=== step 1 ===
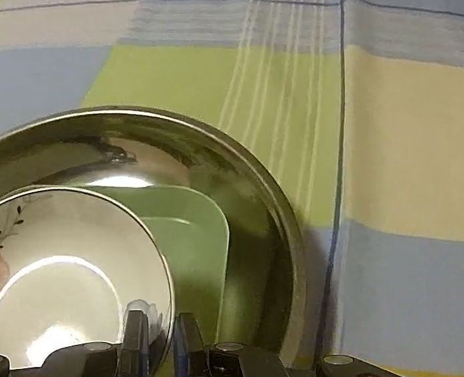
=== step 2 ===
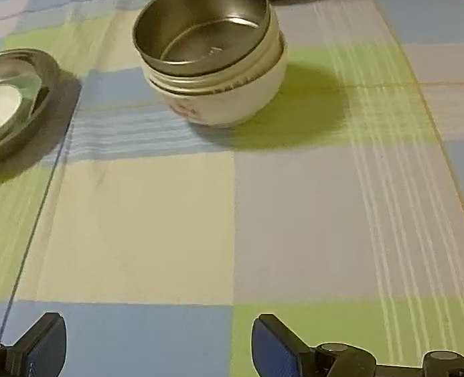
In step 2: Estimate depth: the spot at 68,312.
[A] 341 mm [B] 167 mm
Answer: A
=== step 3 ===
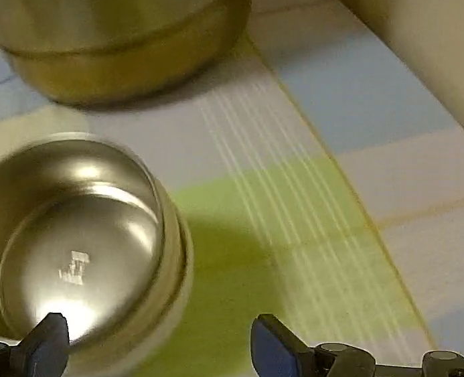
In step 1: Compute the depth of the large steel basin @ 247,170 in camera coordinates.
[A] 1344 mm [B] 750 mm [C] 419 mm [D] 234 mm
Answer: D
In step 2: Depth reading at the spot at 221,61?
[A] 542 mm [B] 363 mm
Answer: B
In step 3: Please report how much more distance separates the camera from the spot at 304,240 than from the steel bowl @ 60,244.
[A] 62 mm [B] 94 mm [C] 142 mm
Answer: A
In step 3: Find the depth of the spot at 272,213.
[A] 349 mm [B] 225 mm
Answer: A
